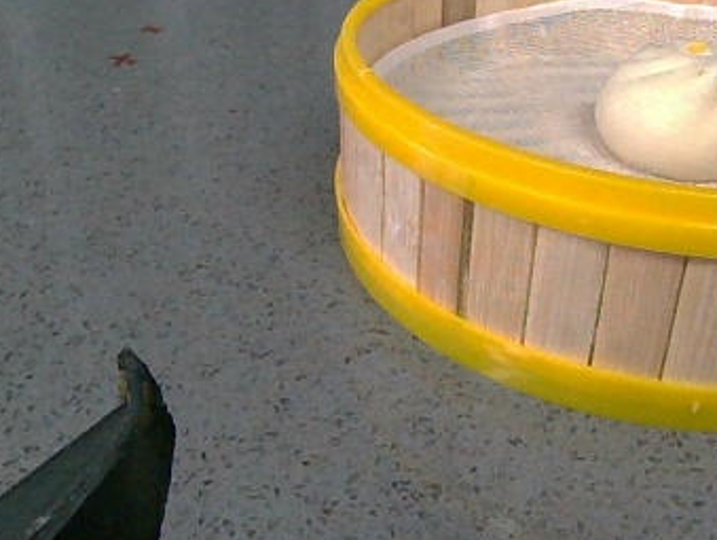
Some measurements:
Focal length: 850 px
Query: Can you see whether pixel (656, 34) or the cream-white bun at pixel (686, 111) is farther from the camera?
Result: pixel (656, 34)
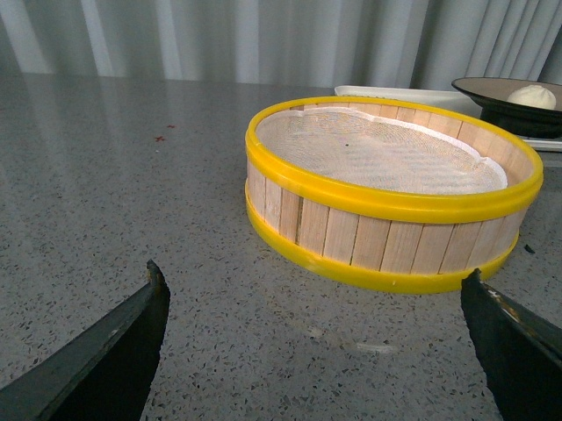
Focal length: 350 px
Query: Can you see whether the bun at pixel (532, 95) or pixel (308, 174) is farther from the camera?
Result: the bun at pixel (532, 95)
